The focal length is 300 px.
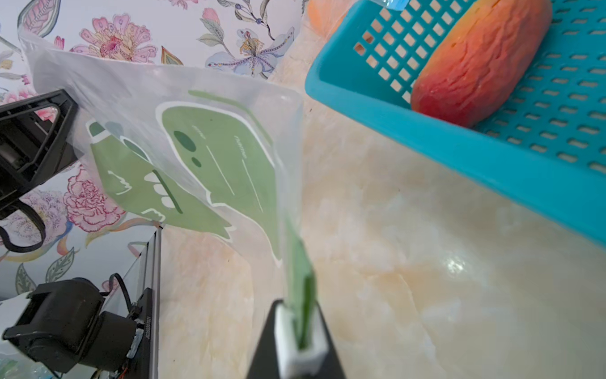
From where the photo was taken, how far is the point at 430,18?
0.740 feet

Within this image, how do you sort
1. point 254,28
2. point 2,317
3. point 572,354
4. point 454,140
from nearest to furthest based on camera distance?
point 454,140
point 572,354
point 2,317
point 254,28

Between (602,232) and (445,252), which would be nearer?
(602,232)

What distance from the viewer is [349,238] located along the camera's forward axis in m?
0.259

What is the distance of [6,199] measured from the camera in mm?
245

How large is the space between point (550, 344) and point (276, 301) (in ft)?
0.414

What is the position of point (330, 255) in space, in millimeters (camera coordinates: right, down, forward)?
(23, 51, 267)

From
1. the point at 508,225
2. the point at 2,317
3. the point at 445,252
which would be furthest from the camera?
the point at 2,317

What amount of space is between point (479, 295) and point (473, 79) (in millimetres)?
116

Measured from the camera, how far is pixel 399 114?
0.119 meters

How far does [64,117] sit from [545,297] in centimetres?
32.9

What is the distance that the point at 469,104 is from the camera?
0.605ft

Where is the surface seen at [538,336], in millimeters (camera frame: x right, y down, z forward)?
(105, 60, 144)

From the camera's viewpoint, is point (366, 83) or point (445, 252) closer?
point (445, 252)

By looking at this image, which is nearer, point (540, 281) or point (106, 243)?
point (540, 281)

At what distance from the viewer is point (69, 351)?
397mm

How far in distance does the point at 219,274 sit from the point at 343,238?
0.208 meters

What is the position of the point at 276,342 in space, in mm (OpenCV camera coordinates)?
(-7, 35, 79)

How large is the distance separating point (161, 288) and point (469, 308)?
50.3cm

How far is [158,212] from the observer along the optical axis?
0.850ft

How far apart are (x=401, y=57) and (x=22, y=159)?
323 millimetres

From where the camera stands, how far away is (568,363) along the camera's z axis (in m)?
0.134

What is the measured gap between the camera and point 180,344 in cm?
39.2
